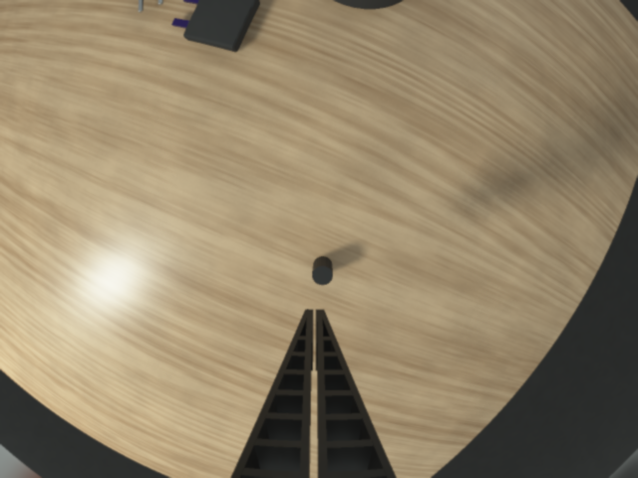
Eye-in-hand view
1. Looking at this photo, what's the depth of the plug seen at (218, 22)?
1) 4.9 centimeters
2) 11.6 centimeters
3) 17.9 centimeters
4) 7.6 centimeters
3
2. Tell me how far it is between the point at (345, 346) and the plug seen at (218, 22).
1) 72.5 centimeters
2) 115.9 centimeters
3) 45.3 centimeters
4) 28.3 centimeters
4
3. From this vantage point, how far off is the cap seen at (322, 270)?
1) 46.4 centimeters
2) 10.9 centimeters
3) 22.5 centimeters
3
